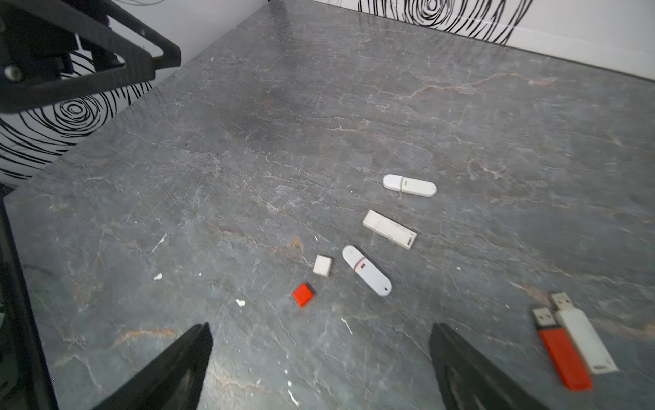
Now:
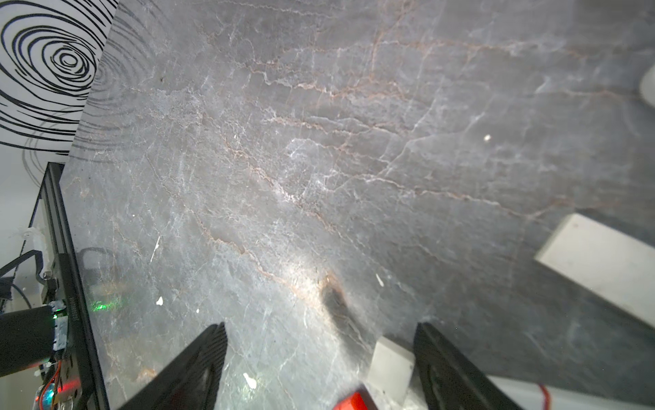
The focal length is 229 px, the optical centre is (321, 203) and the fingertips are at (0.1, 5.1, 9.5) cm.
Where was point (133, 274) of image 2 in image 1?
[125, 264]
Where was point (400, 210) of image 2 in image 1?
[325, 213]
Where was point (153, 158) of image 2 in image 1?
[168, 186]
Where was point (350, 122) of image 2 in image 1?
[307, 181]
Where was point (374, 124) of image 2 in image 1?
[316, 183]
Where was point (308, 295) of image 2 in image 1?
[282, 250]
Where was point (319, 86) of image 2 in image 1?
[294, 167]
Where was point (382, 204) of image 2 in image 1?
[318, 211]
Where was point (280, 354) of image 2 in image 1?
[263, 281]
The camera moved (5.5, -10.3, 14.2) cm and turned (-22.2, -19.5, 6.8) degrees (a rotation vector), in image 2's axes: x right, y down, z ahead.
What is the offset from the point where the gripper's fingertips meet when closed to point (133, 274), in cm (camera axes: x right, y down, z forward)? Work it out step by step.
Same point in image 1: (125, 264)
Lens distortion: small
Corrected for the turn = (125, 264) rotated by (22.2, 19.5, -6.8) degrees = (239, 184)
Disparity in x = 239 − 133 = 106 px
Pixels from centre = 239 − 321 = -82 px
Depth = (focal length × move right − pixels from centre × move ahead) / disparity = (229 × 5.5 − (-82) × 14.2) / 106 = (1259.5 − (-1164.4)) / 106 = 2423.9 / 106 = 22.9 cm
Right of the camera ≈ -18.8 cm
Down from the camera ≈ 6.6 cm
Offset = (right, down, depth) − fingertips = (-18.8, 6.6, 22.9) − (0.1, 5.1, 9.5) = (-18.9, 1.5, 13.4) cm
Between the fingers? no
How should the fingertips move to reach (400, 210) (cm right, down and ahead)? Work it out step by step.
Same point in image 1: (325, 213)
Lens distortion: small
Corrected for the turn = (325, 213) rotated by (22.2, 19.5, -6.8) degrees = (406, 112)
Disparity in y = 112 − 210 = -98 px
Pixels from centre = 112 − 203 = -91 px
Depth = (focal length × move down − pixels from centre × move ahead) / disparity = (229 × (-10.3) − (-91) × 14.2) / (-98) = (-2358.7 − (-1292.2)) / (-98) = -1066.5 / (-98) = 10.9 cm
Right of the camera = (x − centre x) × depth / focal length = (400 − 321) × 10.9 / 229 = 3.8 cm
Down from the camera = (y − centre y) × depth / focal length = (210 − 203) × 10.9 / 229 = 0.3 cm
Offset = (right, down, depth) − fingertips = (3.8, 0.3, 10.9) − (0.1, 5.1, 9.5) = (3.7, -4.8, 1.4) cm
Between the fingers? no
